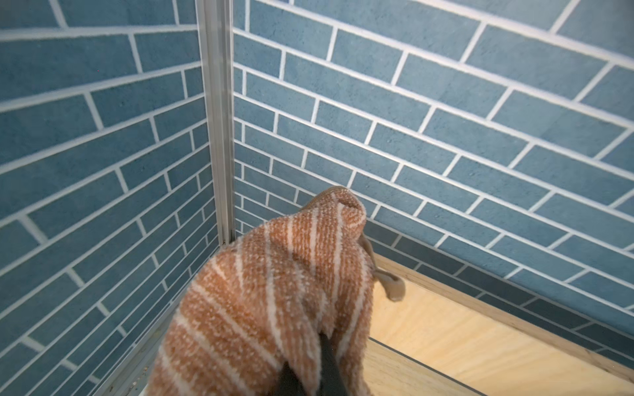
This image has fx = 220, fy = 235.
Operator: Check: the spot at pixel (253, 175) nearer than 90 centimeters to camera? Yes or no?
Robot: yes
Operator: At what distance from the camera does the spot at pixel (373, 76) appear, in cm? Leave out the unit.
Robot: 29.3
Operator: What's the range from the camera to the spot at pixel (148, 129), in cm? Leave out the unit.
Robot: 28.8
Operator: Quick one: the spot at pixel (59, 85) nearer the lens than the spot at pixel (390, 250)? Yes or no?
Robot: yes
Operator: Depth-wise, which is further back, the spot at pixel (445, 177) or the spot at pixel (255, 290)?
Robot: spot at pixel (445, 177)
